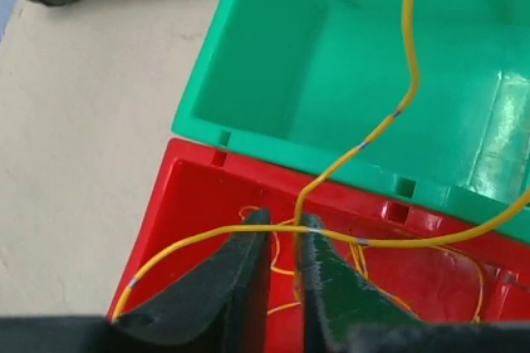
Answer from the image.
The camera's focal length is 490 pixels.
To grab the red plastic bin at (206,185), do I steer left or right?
Left
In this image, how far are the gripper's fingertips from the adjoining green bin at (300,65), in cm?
16.5 cm
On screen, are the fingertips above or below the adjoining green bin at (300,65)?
Below
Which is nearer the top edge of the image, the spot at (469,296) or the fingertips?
The fingertips
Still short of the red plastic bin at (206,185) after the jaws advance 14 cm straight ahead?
No
